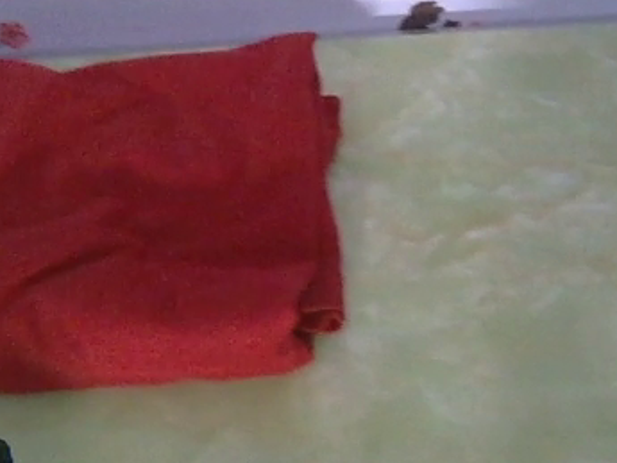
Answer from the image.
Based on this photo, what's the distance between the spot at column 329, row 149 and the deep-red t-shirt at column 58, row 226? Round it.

approx. 14 cm

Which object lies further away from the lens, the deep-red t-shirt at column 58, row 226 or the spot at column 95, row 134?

the spot at column 95, row 134

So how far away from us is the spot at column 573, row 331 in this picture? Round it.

approx. 28 cm

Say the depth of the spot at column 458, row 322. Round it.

approx. 29 cm

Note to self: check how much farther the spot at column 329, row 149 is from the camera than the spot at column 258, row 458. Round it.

approx. 11 cm

